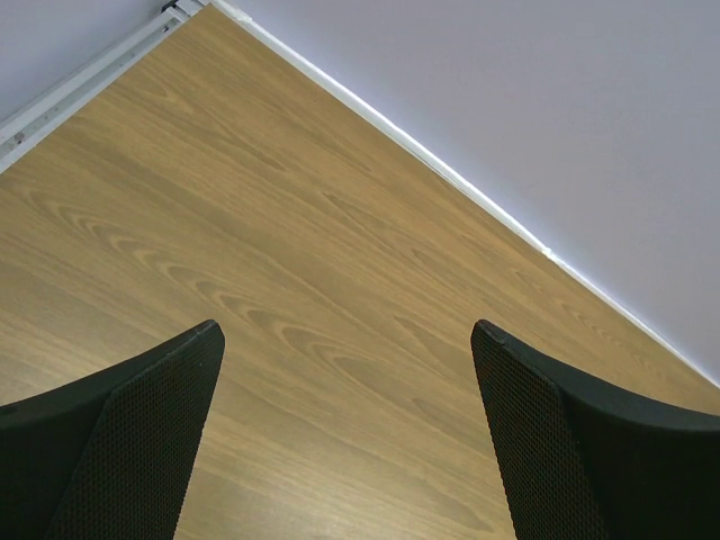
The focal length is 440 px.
- white rail (x, y): (79,79)
